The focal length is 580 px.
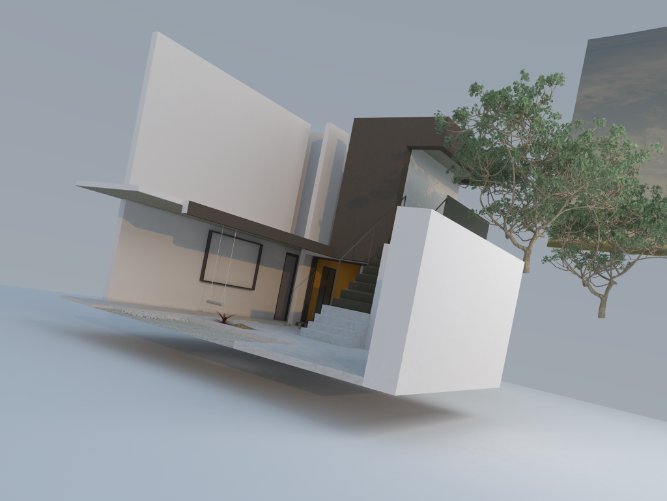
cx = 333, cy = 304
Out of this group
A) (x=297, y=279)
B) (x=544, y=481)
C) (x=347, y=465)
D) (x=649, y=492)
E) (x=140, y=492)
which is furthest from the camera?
(x=297, y=279)

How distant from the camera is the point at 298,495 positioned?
4.86 m

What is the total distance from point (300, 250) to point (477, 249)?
9.33 metres

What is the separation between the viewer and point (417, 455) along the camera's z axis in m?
7.03

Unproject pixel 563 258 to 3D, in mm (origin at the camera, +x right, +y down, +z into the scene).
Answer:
(7048, -1435, 17603)

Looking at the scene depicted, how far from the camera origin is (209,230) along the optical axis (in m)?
14.3

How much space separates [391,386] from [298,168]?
10854 mm

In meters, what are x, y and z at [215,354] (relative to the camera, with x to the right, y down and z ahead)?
(-2.53, 1.06, 12.31)

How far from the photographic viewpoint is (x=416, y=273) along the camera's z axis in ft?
23.5

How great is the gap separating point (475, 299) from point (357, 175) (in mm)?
7297

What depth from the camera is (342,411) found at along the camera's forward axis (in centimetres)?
879

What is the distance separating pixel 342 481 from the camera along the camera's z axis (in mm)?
5472

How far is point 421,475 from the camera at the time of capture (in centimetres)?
616

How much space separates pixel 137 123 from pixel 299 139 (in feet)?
17.7

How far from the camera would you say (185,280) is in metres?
13.9

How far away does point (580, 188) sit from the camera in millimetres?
11085

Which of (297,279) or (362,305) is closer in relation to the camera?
(362,305)

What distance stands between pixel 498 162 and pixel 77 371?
406 inches

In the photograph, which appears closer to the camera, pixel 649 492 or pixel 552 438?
pixel 649 492

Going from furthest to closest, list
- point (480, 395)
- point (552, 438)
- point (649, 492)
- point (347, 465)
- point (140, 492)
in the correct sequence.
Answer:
1. point (480, 395)
2. point (552, 438)
3. point (649, 492)
4. point (347, 465)
5. point (140, 492)

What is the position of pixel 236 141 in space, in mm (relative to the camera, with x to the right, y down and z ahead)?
(-2444, -4131, 14533)

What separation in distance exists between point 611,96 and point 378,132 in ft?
45.1

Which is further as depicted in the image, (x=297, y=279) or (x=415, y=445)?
(x=297, y=279)
